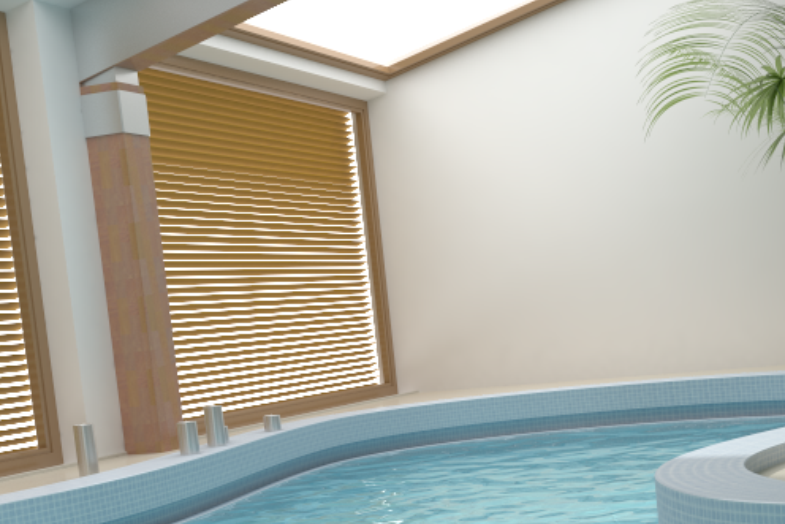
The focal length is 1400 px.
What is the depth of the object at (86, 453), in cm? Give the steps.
Endpoints: (82, 424), (89, 474)
True size ≈ 30.1 cm
Size in the image = √((89 - 82)² + (474 - 424)²) = 50 px
Distance from the camera = focal length × true size / size in the image = 1400 × 30.1 / 50 = 842.8 cm
